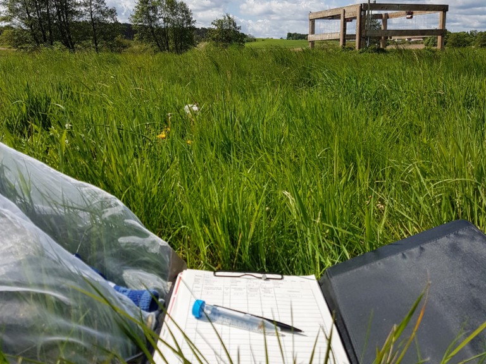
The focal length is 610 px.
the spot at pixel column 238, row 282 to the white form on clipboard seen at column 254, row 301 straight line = 3.3 centimetres
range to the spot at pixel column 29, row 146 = 95.3 centimetres
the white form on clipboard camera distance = 77.6 centimetres
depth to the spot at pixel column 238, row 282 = 79.2 centimetres
